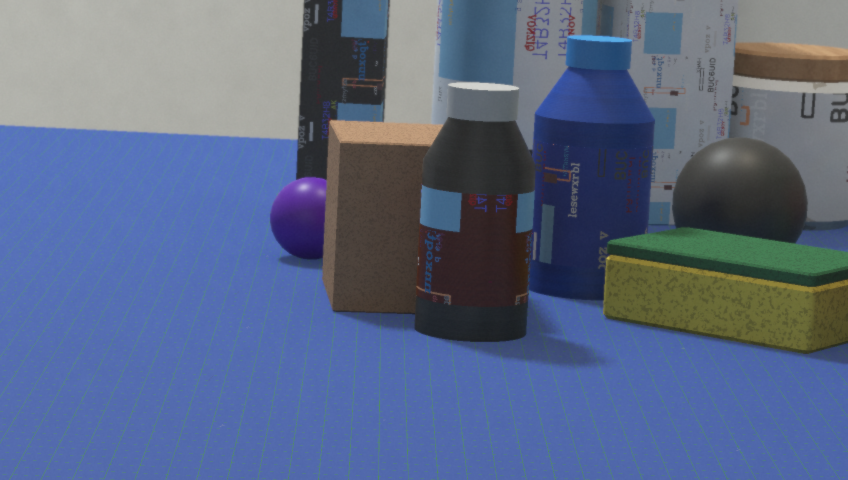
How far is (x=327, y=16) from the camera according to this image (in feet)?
4.616

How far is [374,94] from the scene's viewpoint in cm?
141.2

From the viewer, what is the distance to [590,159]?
1232 millimetres

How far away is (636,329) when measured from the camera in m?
1.177

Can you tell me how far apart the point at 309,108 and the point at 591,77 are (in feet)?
0.730

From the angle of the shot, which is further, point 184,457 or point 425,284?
point 425,284

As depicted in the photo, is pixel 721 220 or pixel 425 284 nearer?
pixel 425 284

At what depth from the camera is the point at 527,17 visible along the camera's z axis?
1.451 m

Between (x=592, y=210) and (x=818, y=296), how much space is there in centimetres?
13.7

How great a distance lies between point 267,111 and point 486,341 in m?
3.366

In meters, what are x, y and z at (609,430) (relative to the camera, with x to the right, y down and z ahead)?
(0.067, 0.069, 0.980)

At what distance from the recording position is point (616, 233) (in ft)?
4.068

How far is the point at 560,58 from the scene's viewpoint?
1.461 m

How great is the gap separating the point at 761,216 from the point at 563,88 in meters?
0.130

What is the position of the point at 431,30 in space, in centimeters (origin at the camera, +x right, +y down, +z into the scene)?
(1.3, -36.2, 467.9)

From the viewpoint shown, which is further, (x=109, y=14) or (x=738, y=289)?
(x=109, y=14)

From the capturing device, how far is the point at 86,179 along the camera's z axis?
5.074ft
